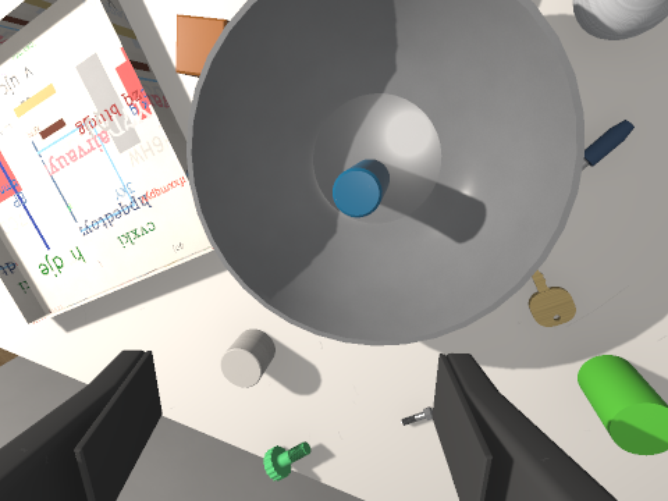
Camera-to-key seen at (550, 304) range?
about 25.5 centimetres
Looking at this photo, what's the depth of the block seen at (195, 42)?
about 22.5 centimetres
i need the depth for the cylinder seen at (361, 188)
about 19.8 centimetres
